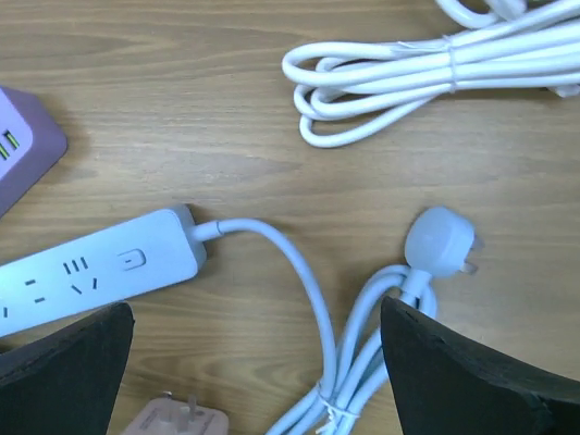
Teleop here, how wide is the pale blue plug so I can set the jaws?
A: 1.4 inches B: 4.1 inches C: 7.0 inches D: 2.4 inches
A
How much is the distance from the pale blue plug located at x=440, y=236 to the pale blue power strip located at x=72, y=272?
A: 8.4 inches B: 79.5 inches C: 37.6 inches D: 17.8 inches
A
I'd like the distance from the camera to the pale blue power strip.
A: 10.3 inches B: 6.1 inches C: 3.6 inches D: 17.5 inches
A
